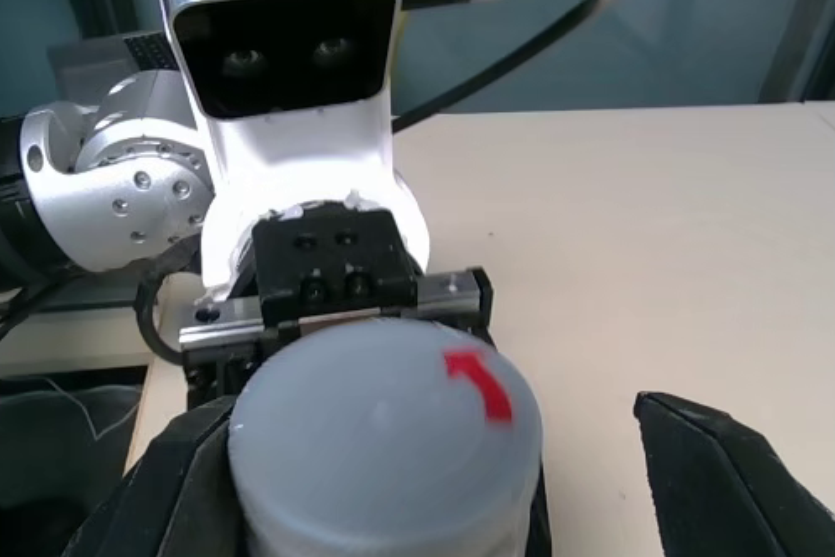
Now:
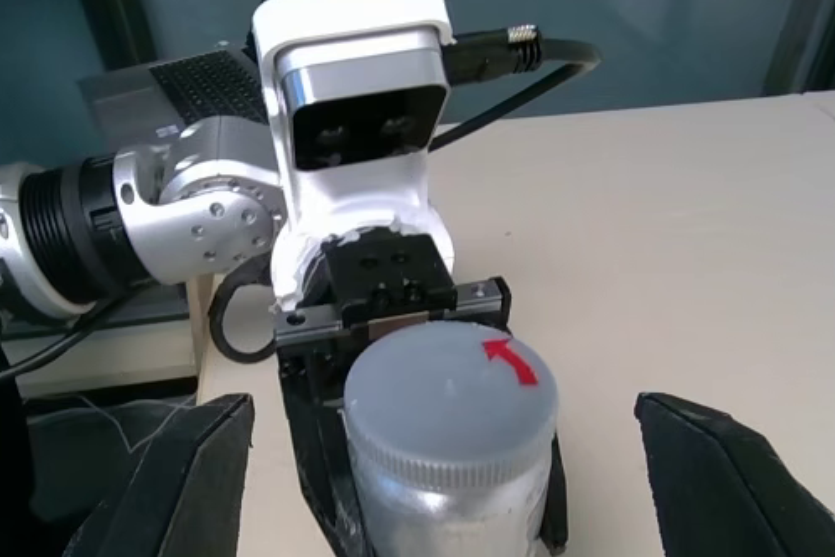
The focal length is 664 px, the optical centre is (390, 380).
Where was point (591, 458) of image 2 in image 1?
[568, 479]
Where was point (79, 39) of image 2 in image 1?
[59, 6]
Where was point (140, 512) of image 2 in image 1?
on the gripper
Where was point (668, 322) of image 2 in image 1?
[657, 334]
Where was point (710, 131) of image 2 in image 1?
[708, 135]
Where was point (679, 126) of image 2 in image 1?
[677, 128]
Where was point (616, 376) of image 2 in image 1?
[599, 390]
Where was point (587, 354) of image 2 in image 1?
[570, 364]
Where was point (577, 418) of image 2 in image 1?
[555, 434]
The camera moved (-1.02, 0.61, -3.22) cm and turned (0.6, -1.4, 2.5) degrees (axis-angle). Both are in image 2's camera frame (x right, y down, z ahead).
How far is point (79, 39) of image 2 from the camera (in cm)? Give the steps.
Same point in image 1: (59, 6)
Lens distortion: small
Without the rotation = (59, 6) rotated by (-0.6, 1.4, -2.5) degrees = (65, 34)
Parallax in x = 65 − 79 = -14 px
Pixels from centre = 65 − 390 = -325 px
Depth = (focal length × move right − pixels from centre × move ahead) / parallax = (664 × (-1.02) − (-325) × (-3.22)) / (-14) = (-677.28 − 1046.5) / (-14) = -1723.78 / (-14) = 123.1 cm
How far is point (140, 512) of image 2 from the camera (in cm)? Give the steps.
Same point in image 1: it moves with the camera, so can't triangulate
Estimated depth ≈ 8.5 cm
